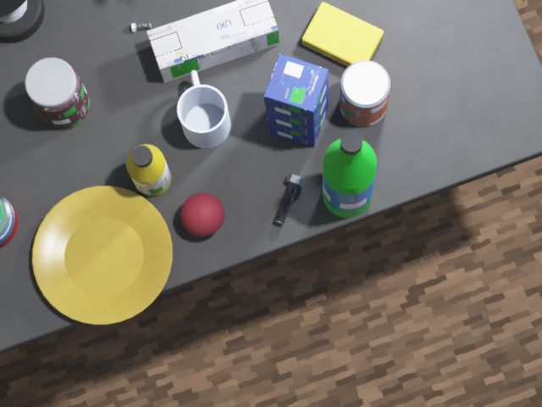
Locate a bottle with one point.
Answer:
(148, 170)

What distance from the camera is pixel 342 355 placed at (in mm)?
2837

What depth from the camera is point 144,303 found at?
212.9 centimetres

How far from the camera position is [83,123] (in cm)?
221.7

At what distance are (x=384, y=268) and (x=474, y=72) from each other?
0.746 metres

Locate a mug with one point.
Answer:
[203, 114]

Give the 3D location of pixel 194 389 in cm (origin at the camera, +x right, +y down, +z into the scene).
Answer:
(-15.4, 37.3, 283.1)

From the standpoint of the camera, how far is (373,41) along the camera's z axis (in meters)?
2.197

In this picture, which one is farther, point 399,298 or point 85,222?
point 399,298

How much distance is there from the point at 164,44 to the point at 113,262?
343 mm

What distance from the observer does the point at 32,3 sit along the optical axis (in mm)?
2228

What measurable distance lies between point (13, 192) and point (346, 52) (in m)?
0.563

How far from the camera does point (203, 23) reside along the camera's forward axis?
7.136ft

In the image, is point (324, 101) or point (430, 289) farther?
point (430, 289)

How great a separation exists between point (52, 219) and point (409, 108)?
580 millimetres

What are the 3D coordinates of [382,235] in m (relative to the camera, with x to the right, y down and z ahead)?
(0.228, 0.065, 2.890)

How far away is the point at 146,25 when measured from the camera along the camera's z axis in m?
2.241

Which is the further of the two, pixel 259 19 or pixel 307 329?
pixel 307 329

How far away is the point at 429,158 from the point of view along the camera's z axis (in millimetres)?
2185
